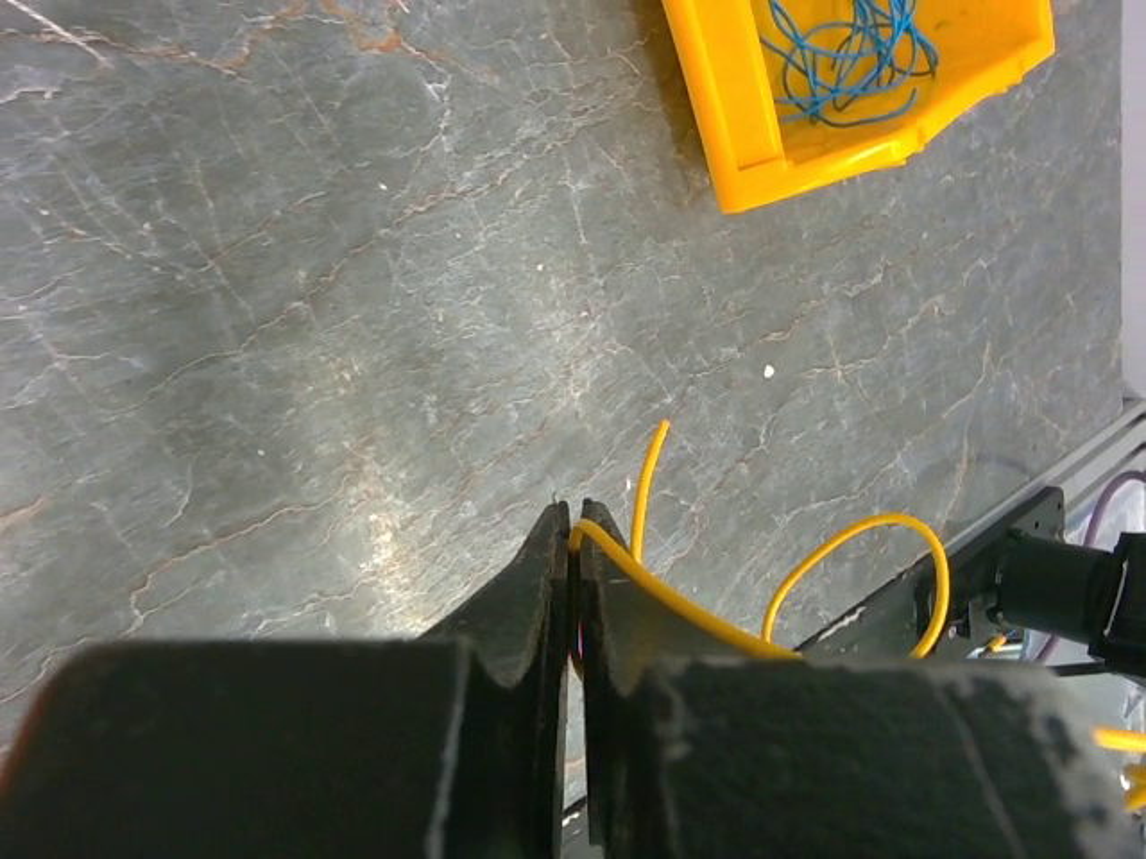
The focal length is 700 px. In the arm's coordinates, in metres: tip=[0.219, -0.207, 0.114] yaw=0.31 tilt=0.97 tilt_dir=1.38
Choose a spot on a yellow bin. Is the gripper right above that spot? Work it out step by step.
Yellow bin: at (765, 160)
Going straight down, the gripper lands at: (395, 476)
Offset right in the picture ≈ 0.131 m
Offset up in the picture ≈ 0.116 m
Picture right, in the arm's axes = (cos(yaw), sin(yaw)) = (cos(0.31), sin(0.31)) = (0.952, 0.305)
Picture up, in the arm's axes = (-sin(yaw), cos(yaw)) = (-0.305, 0.952)
Move = offset right * picture right + offset up * picture up = 0.131 * (0.952, 0.305) + 0.116 * (-0.305, 0.952) = (0.089, 0.150) m
Target = tip + move = (0.219, -0.207) + (0.089, 0.150) = (0.308, -0.057) m
Distance to move = sqrt(0.089^2 + 0.150^2) = 0.174 m
Lined up (within 0.02 m)? 0.174 >= 0.02, so no
